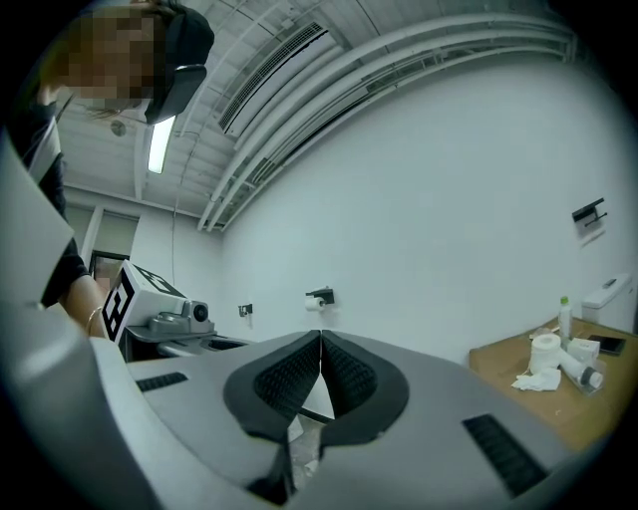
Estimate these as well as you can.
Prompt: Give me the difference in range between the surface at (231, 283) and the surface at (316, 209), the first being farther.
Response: About 86.3 cm

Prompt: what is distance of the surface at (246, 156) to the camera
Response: About 146.7 cm

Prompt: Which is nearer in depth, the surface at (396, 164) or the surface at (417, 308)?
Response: The surface at (417, 308)

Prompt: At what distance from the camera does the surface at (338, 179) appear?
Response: About 109.0 cm

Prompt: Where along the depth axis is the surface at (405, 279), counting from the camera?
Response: About 72.8 cm

